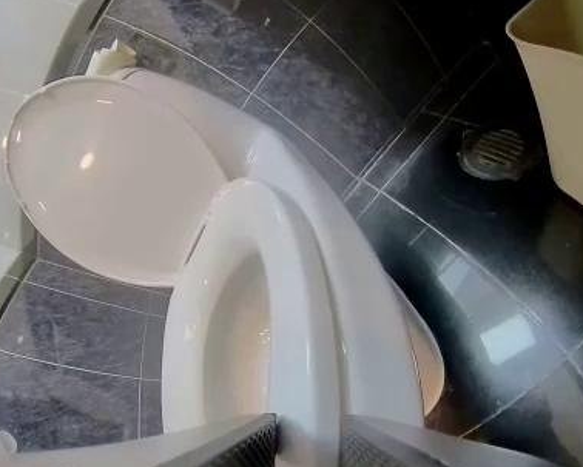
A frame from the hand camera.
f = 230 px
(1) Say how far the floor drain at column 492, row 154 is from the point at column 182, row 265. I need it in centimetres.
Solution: 70.7 cm
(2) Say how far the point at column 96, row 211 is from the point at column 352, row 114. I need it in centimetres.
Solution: 65.0 cm
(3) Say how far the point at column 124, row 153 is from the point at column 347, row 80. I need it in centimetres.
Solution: 54.9 cm
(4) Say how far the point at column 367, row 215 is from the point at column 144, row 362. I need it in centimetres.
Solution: 76.4 cm
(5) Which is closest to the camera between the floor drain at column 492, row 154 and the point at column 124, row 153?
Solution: The point at column 124, row 153
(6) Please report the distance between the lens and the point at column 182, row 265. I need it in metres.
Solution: 0.413 m
